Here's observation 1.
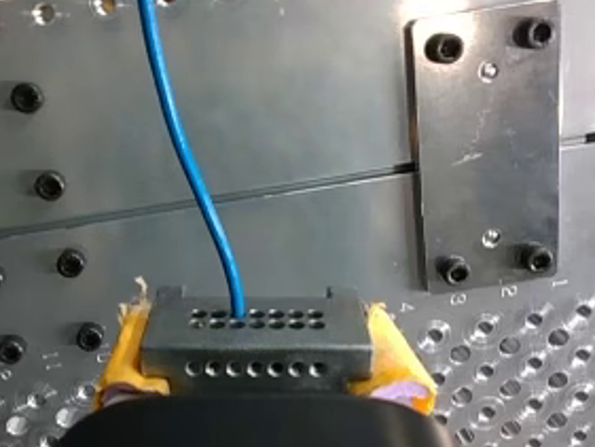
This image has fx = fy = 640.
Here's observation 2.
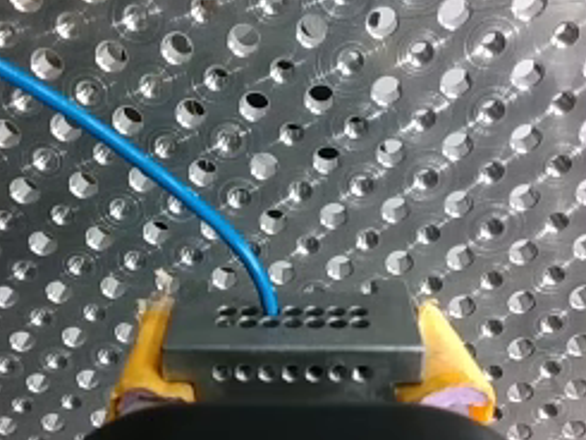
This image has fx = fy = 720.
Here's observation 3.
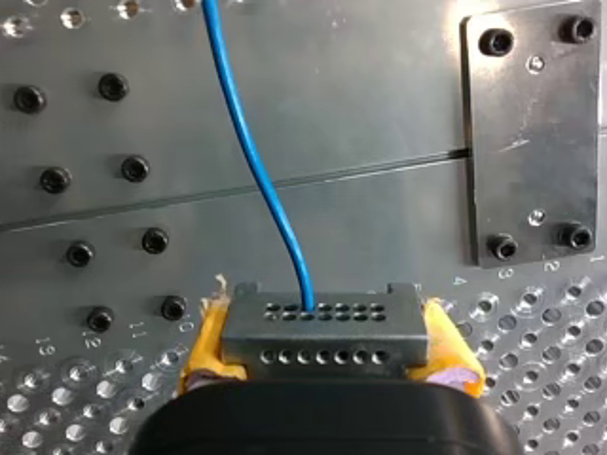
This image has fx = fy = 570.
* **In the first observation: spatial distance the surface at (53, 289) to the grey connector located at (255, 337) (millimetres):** 144
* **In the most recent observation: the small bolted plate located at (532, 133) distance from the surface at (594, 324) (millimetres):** 97
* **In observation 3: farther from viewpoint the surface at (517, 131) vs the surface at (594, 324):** surface at (594, 324)
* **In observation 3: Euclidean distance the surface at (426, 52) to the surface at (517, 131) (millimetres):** 47
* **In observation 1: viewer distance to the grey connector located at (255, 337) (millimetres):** 113
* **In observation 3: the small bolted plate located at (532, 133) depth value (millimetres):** 220
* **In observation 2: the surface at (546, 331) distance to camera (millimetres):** 255
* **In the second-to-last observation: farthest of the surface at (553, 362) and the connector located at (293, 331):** surface at (553, 362)
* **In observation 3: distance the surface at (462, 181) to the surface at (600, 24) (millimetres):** 74
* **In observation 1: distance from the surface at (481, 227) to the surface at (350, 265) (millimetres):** 49
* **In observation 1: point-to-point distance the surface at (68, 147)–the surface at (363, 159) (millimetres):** 104
